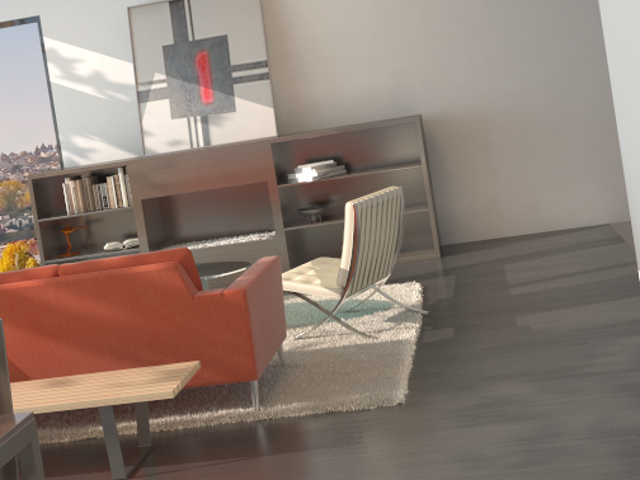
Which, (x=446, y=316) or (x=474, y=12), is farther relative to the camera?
(x=474, y=12)

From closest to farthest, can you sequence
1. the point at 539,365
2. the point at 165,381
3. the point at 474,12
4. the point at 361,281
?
the point at 165,381
the point at 539,365
the point at 361,281
the point at 474,12

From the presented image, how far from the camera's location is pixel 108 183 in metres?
9.54

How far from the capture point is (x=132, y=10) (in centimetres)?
980

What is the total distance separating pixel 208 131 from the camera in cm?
967

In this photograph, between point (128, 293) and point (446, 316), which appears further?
point (446, 316)

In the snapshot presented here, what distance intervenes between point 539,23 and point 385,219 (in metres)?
3.52

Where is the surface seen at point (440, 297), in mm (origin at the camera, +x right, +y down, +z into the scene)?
(798, 379, 7613)

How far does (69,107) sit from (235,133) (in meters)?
1.67

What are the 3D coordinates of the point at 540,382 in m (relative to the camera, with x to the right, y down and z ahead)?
(1.01, 0.65, 5.28)

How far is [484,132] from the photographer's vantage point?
9721 millimetres

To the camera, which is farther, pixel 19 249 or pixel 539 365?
pixel 19 249

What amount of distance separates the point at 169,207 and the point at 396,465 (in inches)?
211

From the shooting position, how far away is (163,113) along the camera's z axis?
31.9ft

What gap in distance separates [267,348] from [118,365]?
737 mm

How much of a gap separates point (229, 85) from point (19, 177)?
2.27m

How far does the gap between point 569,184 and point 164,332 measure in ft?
17.5

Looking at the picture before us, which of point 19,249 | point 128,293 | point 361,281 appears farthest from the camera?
point 19,249

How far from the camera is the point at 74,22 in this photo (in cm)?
1003

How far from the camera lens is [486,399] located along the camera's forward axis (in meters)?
5.15

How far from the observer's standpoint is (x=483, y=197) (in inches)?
386

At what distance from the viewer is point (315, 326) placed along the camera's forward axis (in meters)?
6.68

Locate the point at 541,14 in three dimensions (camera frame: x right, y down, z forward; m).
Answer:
(1.89, -1.92, 9.52)
